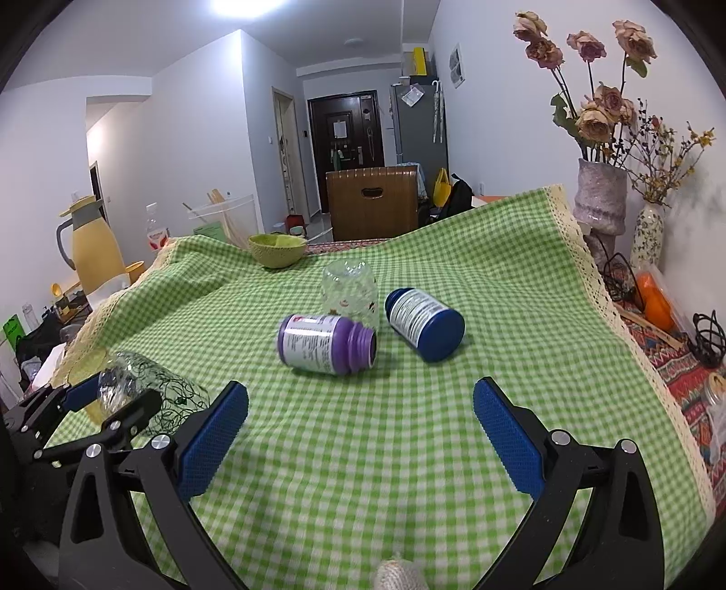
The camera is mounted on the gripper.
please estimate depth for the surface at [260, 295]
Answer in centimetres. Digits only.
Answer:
48.7
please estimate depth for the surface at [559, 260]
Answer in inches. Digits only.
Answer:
15.0
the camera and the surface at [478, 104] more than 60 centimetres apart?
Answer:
Yes.
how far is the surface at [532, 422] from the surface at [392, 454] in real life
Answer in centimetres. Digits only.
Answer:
16.4
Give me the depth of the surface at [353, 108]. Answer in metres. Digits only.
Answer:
3.885
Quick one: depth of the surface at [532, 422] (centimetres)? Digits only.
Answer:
7.3
